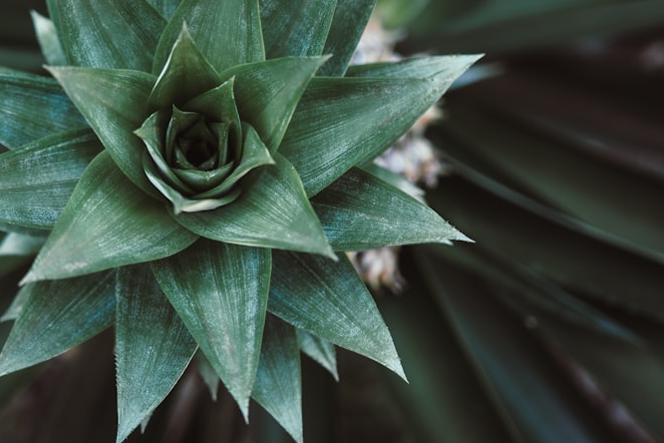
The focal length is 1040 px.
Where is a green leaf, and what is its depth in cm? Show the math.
Location: (359, 119)
Edges: (287, 157), (477, 57)
Size in the image = √((477 − 287)² + (157 − 57)²) = 215 px
True size ≈ 6.8 cm
Depth = focal length × true size ÷ size in the image = 1040 × 6.8 ÷ 215 = 32.9 cm
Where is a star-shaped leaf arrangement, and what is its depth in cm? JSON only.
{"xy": [196, 160], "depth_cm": 36.1}
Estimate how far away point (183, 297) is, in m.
0.333
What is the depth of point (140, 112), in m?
0.342
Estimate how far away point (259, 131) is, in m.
0.338
